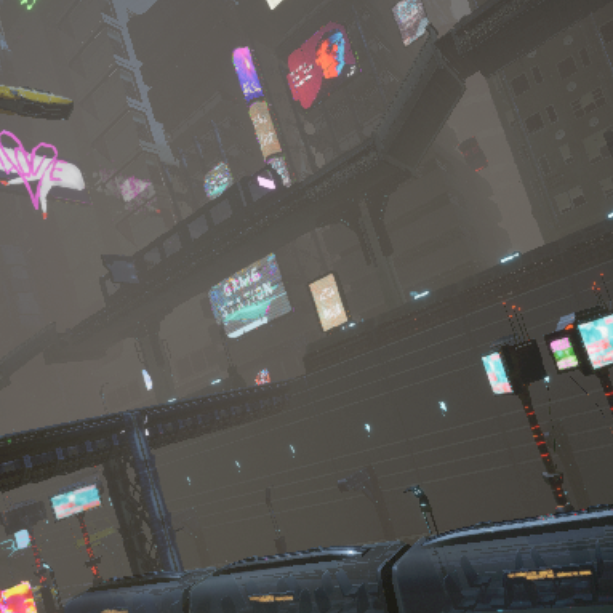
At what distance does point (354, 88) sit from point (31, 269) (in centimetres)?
6162

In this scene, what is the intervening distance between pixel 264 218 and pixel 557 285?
21.0 metres

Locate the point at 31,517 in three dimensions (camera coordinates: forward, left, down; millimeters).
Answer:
(33902, 17966, 14011)

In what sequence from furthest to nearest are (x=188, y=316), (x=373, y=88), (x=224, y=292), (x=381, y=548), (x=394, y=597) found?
(x=188, y=316)
(x=224, y=292)
(x=373, y=88)
(x=381, y=548)
(x=394, y=597)

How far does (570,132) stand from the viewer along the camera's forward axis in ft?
114

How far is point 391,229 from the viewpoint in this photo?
44.9 meters

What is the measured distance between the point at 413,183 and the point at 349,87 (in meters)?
9.69

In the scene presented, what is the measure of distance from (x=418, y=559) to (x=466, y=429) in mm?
16419

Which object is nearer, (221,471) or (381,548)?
(381,548)

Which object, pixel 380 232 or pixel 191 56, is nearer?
pixel 380 232

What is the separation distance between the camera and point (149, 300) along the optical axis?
4661 cm

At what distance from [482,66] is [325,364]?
21035mm

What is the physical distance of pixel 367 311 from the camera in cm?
4631

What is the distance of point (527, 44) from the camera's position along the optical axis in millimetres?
31305

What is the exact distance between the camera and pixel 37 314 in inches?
3240

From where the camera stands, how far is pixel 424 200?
42.9 metres

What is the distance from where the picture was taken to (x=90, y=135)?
74948 mm

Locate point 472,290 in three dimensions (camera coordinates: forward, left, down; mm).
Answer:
(29250, -9715, -840)

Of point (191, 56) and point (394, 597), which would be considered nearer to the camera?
point (394, 597)

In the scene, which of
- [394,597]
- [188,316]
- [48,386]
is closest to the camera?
[394,597]

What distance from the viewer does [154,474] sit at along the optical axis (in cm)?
2575

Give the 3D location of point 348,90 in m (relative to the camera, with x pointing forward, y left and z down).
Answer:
(44.35, -3.64, -17.60)

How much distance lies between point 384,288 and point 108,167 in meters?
52.0
